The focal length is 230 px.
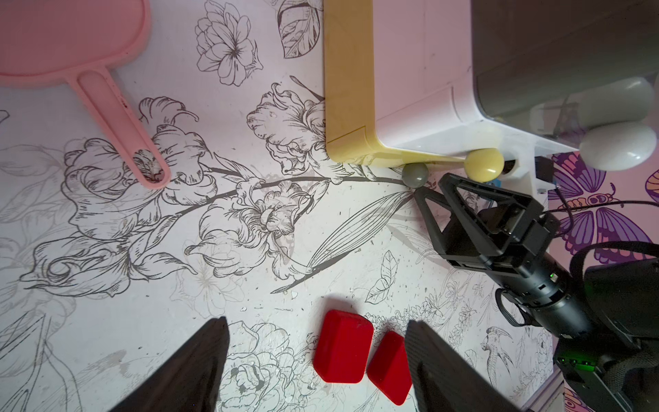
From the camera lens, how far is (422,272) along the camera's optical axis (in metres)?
0.319

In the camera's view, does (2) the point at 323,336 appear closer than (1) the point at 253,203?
No

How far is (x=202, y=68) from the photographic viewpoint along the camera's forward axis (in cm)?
18.9

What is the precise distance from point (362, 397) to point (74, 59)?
379 mm

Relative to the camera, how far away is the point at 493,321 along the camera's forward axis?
16.38 inches

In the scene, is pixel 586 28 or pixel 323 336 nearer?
pixel 586 28

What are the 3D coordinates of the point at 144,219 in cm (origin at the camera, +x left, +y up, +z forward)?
(12.7, -1.2, 16.8)

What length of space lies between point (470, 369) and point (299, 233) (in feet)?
0.567

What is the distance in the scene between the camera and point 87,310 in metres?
0.153

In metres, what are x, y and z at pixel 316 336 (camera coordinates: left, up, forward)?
(0.002, -0.129, 0.236)

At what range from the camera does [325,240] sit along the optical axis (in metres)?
0.243

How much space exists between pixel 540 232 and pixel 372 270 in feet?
0.516

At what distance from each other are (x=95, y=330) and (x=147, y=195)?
90mm

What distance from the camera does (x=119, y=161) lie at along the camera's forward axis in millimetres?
162

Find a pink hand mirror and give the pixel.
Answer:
(71, 53)

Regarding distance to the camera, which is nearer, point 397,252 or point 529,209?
point 529,209

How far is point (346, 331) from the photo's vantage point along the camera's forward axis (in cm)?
22.7

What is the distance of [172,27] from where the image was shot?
0.178 metres
